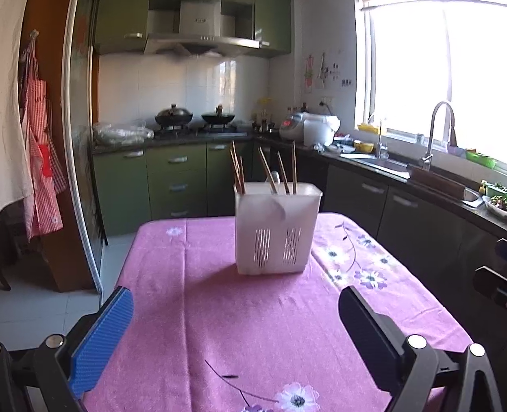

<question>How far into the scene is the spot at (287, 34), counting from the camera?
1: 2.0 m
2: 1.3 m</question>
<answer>1</answer>
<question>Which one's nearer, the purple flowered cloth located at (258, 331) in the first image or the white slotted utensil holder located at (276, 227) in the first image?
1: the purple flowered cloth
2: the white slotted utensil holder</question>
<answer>1</answer>
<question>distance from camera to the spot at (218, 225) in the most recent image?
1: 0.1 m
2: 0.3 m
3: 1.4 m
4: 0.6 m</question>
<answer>4</answer>
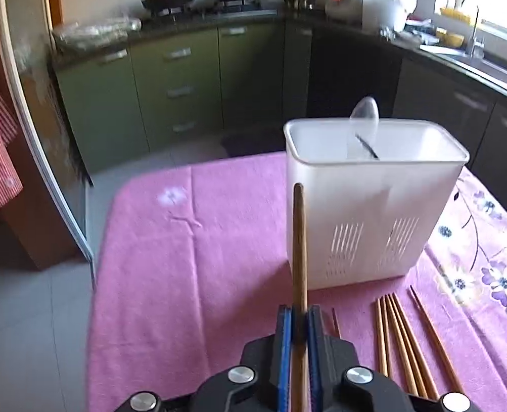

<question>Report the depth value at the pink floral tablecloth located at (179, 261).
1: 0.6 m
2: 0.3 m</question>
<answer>2</answer>
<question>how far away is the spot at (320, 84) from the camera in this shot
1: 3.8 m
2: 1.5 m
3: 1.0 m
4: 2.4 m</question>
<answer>2</answer>
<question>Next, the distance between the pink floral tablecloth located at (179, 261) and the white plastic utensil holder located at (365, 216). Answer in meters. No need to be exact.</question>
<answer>0.2 m</answer>
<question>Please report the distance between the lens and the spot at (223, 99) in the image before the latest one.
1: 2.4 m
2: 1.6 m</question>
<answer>1</answer>
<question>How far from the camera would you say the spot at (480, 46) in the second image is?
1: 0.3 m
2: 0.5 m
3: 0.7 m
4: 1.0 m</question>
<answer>4</answer>
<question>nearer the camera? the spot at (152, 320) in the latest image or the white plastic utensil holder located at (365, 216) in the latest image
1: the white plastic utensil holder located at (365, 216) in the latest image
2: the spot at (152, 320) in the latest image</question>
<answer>1</answer>
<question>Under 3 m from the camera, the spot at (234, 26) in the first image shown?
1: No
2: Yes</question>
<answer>2</answer>
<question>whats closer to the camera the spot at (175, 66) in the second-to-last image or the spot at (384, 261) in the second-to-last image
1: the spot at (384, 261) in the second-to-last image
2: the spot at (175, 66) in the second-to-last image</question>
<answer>1</answer>
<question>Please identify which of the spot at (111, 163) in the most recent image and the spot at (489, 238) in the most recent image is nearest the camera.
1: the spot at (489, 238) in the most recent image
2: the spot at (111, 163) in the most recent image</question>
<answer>1</answer>
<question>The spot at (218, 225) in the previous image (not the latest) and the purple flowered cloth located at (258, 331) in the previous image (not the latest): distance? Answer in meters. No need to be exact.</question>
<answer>0.4 m</answer>
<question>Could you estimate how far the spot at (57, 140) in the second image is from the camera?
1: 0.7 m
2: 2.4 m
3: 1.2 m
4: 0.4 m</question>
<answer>3</answer>
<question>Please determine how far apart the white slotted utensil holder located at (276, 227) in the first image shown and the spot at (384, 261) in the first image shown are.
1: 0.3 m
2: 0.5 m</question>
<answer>1</answer>
